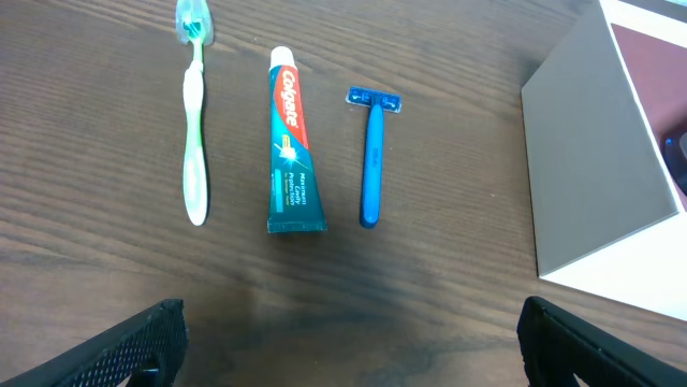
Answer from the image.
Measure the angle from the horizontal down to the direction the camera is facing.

about 57°

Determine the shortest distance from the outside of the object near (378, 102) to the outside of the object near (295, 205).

about 0.021 m

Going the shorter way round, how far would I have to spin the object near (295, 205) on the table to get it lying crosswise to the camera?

about 84°

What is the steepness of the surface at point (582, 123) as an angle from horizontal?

about 87°

